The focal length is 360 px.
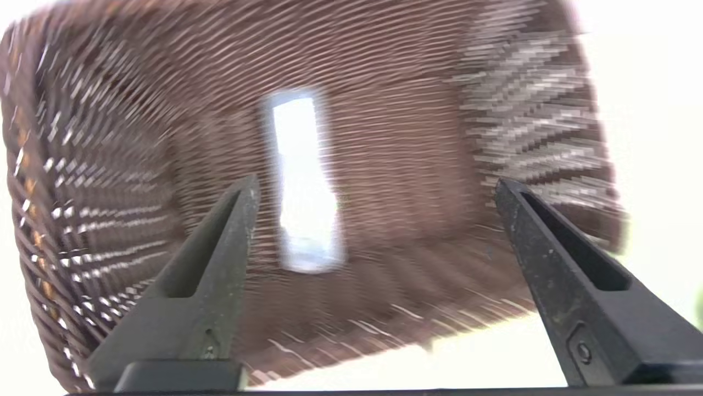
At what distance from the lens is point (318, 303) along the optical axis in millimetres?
210

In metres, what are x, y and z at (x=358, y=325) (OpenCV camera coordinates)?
(0.004, 0.064, 0.182)

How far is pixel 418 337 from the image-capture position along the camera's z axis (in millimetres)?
177

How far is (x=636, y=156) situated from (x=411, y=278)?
248 millimetres

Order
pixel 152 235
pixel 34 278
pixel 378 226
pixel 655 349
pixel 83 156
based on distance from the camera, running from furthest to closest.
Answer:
pixel 378 226, pixel 152 235, pixel 83 156, pixel 34 278, pixel 655 349

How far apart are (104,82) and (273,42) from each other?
103 mm

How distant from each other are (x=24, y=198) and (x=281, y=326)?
13.8 cm

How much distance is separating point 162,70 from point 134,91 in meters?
0.024

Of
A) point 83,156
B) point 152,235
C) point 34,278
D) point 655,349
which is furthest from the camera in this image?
point 152,235

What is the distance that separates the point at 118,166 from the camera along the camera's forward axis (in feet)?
0.723

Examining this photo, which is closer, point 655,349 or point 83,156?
point 655,349

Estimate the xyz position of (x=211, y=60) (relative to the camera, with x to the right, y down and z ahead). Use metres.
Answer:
(-0.088, -0.088, 0.222)

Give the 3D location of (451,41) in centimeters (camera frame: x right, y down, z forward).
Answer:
(7.2, -11.5, 25.4)

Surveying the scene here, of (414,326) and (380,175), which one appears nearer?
(414,326)

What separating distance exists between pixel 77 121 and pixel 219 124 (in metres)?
0.093

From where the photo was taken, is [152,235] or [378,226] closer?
[152,235]

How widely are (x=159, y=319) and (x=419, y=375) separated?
247mm

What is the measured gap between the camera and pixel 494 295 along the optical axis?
189 millimetres

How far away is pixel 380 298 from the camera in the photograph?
204mm

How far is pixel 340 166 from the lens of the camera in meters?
0.274

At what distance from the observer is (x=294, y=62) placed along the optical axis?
9.58 inches

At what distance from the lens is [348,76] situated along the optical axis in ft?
0.882

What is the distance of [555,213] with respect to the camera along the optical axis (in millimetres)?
100
